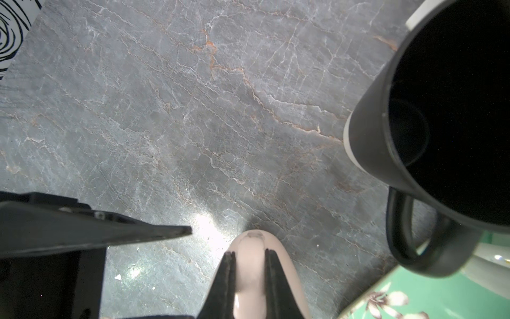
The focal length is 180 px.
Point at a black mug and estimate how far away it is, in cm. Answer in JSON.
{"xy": [427, 130], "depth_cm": 14.7}
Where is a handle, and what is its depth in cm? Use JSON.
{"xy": [454, 239], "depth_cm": 7.9}
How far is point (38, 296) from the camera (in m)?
0.093
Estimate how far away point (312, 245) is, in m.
0.176
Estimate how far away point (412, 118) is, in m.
0.151
